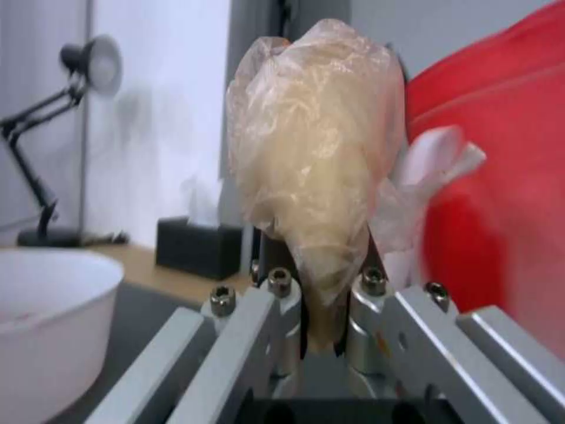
What would a ruler say the black tissue box at (200, 251) is, lengthwise?
Answer: 22.2 cm
Please report the distance between the lens and the black tissue box at (200, 251).
Answer: 72.3 cm
